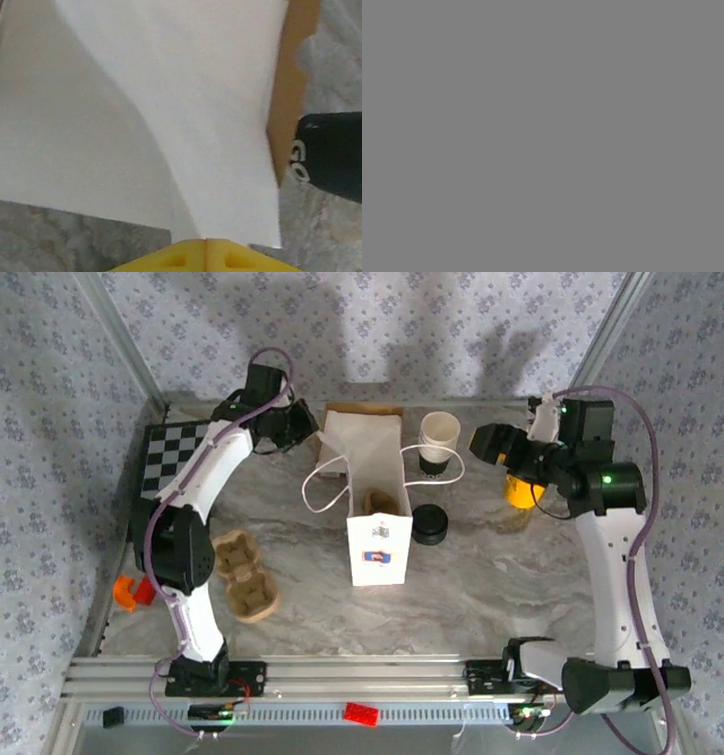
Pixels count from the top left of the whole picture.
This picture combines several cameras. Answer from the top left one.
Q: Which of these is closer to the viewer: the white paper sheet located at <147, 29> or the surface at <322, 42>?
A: Pretty sure it's the white paper sheet located at <147, 29>.
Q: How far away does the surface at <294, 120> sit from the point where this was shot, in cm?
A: Approximately 33.1 cm.
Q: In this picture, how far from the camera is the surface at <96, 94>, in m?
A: I'd estimate 0.246 m.
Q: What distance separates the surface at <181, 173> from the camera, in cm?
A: Depth: 25.7 cm.
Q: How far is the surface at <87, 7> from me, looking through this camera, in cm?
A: I'd estimate 24.6 cm.
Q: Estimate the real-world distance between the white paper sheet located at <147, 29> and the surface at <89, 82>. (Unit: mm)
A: Best guess: 59 mm.
